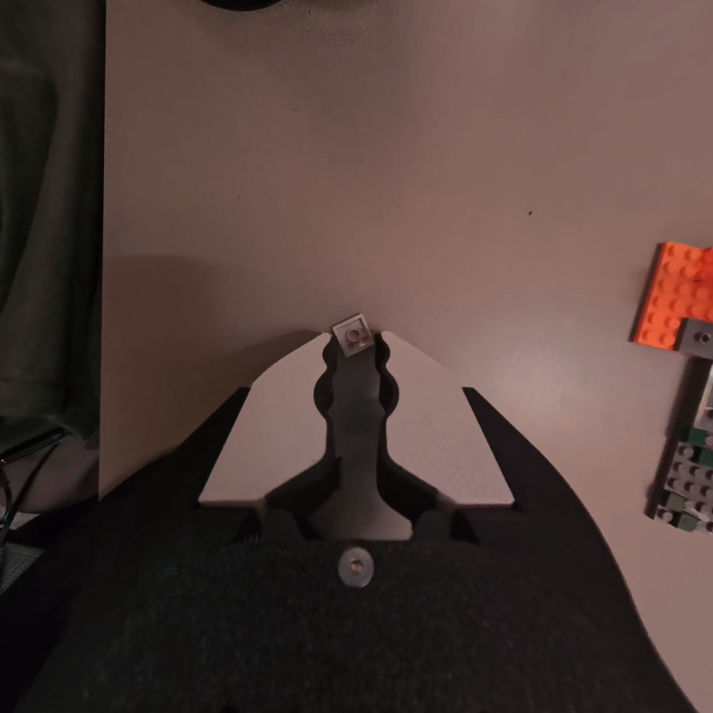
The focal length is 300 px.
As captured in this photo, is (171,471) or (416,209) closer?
(171,471)

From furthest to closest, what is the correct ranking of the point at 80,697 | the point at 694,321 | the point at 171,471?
the point at 694,321, the point at 171,471, the point at 80,697

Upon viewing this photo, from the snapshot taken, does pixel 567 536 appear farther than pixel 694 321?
No

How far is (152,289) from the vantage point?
0.483ft

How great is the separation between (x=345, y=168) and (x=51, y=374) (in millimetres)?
169

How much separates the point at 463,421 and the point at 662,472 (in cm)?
14.0

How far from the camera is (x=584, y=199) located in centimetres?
14.0

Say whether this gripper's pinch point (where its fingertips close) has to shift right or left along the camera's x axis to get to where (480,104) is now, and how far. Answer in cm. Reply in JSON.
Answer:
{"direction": "right", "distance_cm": 5.8}

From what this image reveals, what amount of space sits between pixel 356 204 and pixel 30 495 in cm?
30.2

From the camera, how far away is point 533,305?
0.144 m

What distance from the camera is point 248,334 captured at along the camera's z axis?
14.8 centimetres

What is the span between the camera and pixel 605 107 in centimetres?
13.8

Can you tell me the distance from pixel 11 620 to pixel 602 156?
349 mm

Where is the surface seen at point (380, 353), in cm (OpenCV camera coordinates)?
(0.9, -0.1, 12.0)

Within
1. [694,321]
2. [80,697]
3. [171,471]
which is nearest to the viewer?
[80,697]

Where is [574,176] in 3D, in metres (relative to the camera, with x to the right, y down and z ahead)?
(0.102, -0.084, 0.140)

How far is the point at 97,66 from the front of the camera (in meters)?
0.145

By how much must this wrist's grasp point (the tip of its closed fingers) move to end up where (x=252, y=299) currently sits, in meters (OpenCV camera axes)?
(-0.051, -0.020, 0.002)

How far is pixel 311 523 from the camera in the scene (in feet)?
0.499

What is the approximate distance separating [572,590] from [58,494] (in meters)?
0.320

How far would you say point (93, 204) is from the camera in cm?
14.7

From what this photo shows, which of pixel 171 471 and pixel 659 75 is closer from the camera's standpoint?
pixel 171 471

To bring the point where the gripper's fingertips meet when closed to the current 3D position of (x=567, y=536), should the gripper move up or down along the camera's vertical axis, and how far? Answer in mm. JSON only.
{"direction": "down", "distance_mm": 43}

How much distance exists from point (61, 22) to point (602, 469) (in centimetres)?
33.0

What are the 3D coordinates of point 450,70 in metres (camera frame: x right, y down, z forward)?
(0.044, -0.132, 0.138)

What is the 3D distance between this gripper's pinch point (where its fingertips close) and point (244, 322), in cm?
5.6

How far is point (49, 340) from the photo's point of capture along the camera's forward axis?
13.9 centimetres
